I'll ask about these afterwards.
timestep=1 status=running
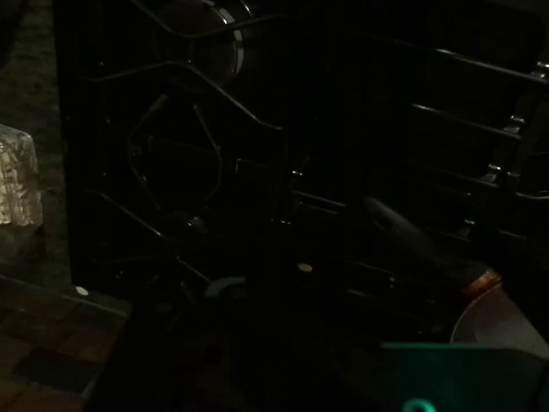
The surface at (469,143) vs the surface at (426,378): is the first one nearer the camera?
No
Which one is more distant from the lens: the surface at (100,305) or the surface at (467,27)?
surface at (100,305)
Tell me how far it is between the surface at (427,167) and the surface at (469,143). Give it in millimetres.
46
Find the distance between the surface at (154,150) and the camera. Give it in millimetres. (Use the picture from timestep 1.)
499
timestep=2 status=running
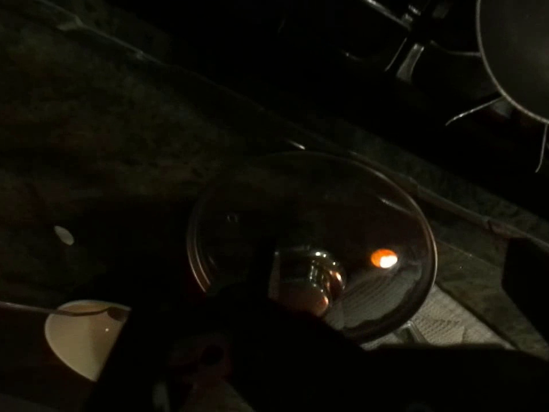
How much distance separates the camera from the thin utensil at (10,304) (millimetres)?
424
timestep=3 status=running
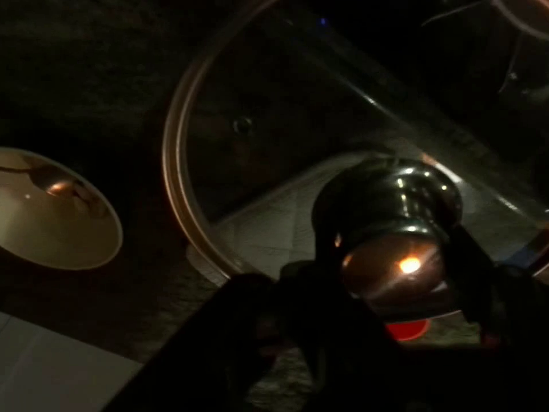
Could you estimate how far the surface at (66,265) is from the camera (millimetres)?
370
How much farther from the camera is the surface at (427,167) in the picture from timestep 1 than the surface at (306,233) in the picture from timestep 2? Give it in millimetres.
99
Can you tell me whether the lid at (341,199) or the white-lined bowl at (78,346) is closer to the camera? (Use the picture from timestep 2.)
lid
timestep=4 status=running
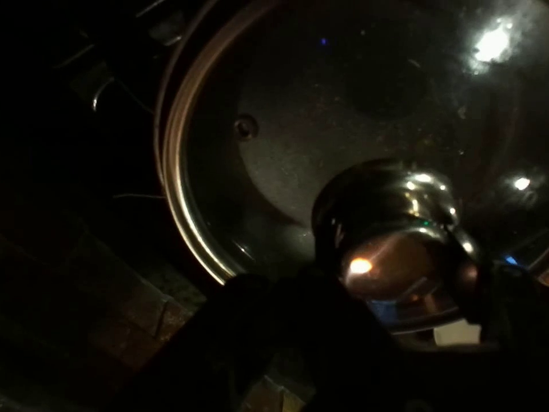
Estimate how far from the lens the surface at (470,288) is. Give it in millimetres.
132
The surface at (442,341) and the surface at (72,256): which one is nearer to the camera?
surface at (72,256)
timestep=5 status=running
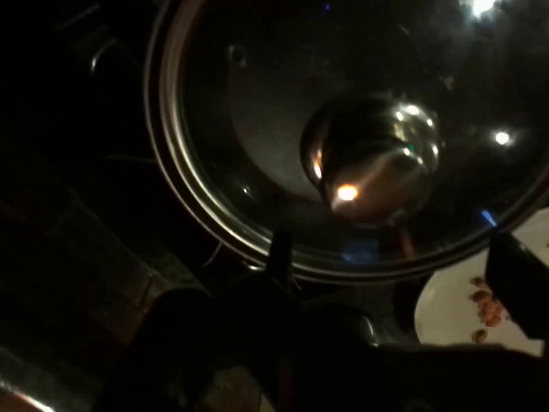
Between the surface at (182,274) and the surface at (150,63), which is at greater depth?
surface at (182,274)
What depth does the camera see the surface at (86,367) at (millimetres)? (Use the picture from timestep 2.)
370
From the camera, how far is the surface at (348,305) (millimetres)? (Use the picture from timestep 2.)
343
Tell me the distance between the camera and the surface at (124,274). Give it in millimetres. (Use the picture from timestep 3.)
461
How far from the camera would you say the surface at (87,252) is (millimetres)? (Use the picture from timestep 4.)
338
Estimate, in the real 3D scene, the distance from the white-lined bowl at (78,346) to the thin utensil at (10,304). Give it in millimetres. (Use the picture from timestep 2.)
111
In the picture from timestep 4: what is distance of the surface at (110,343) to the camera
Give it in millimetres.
320
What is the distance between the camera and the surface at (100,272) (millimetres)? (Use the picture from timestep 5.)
345
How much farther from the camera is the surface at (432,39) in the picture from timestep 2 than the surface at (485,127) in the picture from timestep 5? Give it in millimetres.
163
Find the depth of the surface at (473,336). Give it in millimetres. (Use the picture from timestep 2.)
347
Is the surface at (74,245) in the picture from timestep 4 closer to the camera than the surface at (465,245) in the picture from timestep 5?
No
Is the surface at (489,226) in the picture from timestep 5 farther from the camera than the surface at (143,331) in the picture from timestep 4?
No
